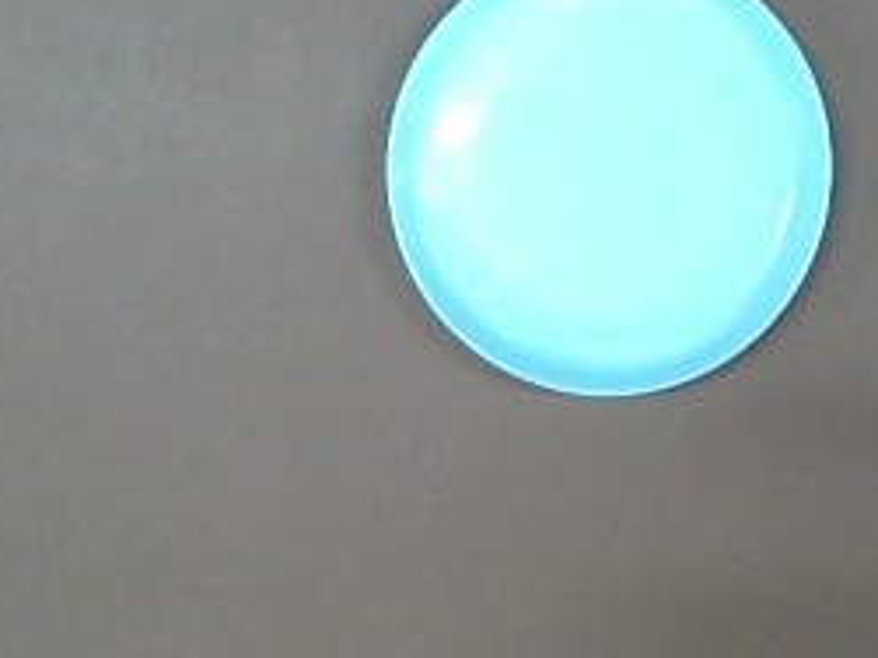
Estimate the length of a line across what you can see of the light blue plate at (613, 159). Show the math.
True size ≈ 18.6 cm
Edge pixels: (390, 169), (830, 169)
Size in the image = 830 - 390 = 440 px
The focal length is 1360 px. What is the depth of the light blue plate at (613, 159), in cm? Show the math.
Depth = focal length · true size / size in the image = 1360 · 18.6 / 440 = 57.5 cm
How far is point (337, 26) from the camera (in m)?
0.574
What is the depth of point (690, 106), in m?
0.573
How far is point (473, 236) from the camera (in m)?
0.585
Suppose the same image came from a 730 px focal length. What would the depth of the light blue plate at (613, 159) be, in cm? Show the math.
Depth = focal length · true size / size in the image = 730 · 18.6 / 440 = 30.9 cm
